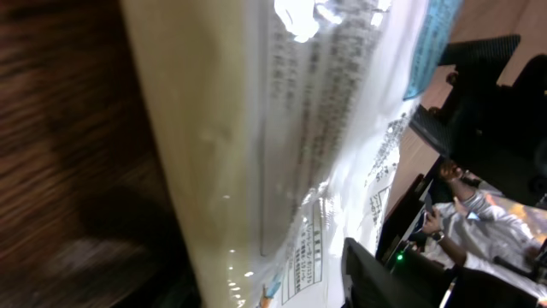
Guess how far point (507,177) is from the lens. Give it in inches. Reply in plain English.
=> Point (507,177) sits about 5.4 in away.
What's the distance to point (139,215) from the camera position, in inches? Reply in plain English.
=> Point (139,215) sits about 2.9 in away.
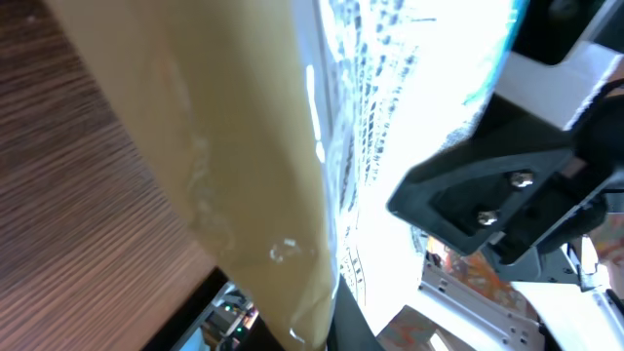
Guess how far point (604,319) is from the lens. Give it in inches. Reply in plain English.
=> Point (604,319) sits about 10.1 in away.
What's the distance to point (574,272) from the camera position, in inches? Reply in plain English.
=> Point (574,272) sits about 9.3 in away.
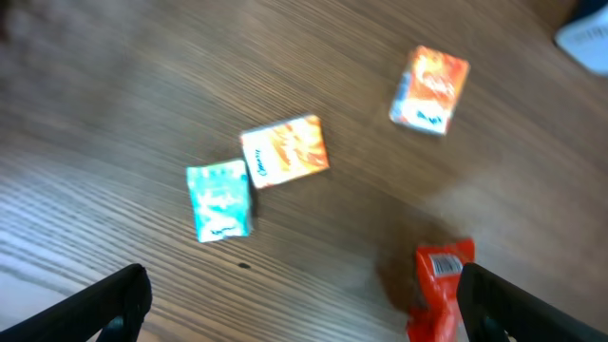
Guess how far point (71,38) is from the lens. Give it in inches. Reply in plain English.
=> Point (71,38) sits about 10.2 in away.
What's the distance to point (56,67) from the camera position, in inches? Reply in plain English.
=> Point (56,67) sits about 10.2 in away.
